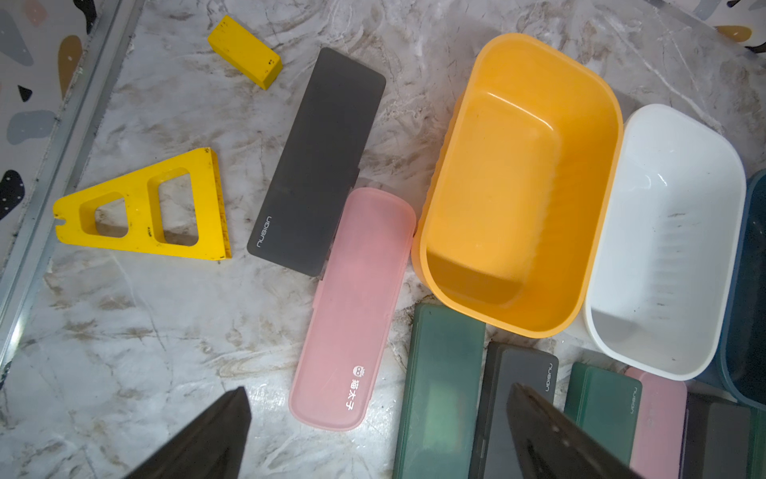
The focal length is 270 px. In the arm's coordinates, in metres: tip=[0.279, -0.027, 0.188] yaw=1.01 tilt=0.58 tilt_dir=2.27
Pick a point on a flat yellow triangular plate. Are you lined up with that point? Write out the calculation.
Flat yellow triangular plate: pixel (141, 211)
Where the gripper would land: (345, 319)
Error right in the picture ≈ -0.175 m
Error up in the picture ≈ 0.091 m
Picture right, in the arm's axes = (cos(yaw), sin(yaw)) = (cos(1.01), sin(1.01)) = (0.532, 0.847)
Picture up, in the arm's axes = (-sin(yaw), cos(yaw)) = (-0.847, 0.532)
Move = error right · picture right + error up · picture up = -0.175 · (0.532, 0.847) + 0.091 · (-0.847, 0.532) = (-0.170, -0.100) m
Target = tip + move = (0.279, -0.027) + (-0.170, -0.100) = (0.109, -0.127) m
Length of the move = √((-0.170)² + (-0.100)²) = 0.197 m
Lined up (within 0.02 m)? 0.197 ≥ 0.02, so no
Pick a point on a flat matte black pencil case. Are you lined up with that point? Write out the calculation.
Flat matte black pencil case: pixel (318, 162)
Where the gripper would land: (345, 319)
Error right in the picture ≈ -0.027 m
Error up in the picture ≈ 0.137 m
Picture right, in the arm's axes = (cos(yaw), sin(yaw)) = (cos(1.01), sin(1.01)) = (0.532, 0.847)
Picture up, in the arm's axes = (-sin(yaw), cos(yaw)) = (-0.847, 0.532)
Move = error right · picture right + error up · picture up = -0.027 · (0.532, 0.847) + 0.137 · (-0.847, 0.532) = (-0.130, 0.050) m
Target = tip + move = (0.279, -0.027) + (-0.130, 0.050) = (0.149, 0.023) m
Length of the move = √((-0.130)² + 0.050²) = 0.139 m
Lined up (within 0.02 m)? 0.139 ≥ 0.02, so no
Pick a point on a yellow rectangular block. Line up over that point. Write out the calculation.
Yellow rectangular block: pixel (244, 52)
Where the gripper would land: (345, 319)
Error right in the picture ≈ -0.097 m
Error up in the picture ≈ 0.235 m
Picture right, in the arm's axes = (cos(yaw), sin(yaw)) = (cos(1.01), sin(1.01)) = (0.532, 0.847)
Picture up, in the arm's axes = (-sin(yaw), cos(yaw)) = (-0.847, 0.532)
Move = error right · picture right + error up · picture up = -0.097 · (0.532, 0.847) + 0.235 · (-0.847, 0.532) = (-0.251, 0.043) m
Target = tip + move = (0.279, -0.027) + (-0.251, 0.043) = (0.028, 0.016) m
Length of the move = √((-0.251)² + 0.043²) = 0.255 m
Already lined up (within 0.02 m)? 0.255 ≥ 0.02, so no
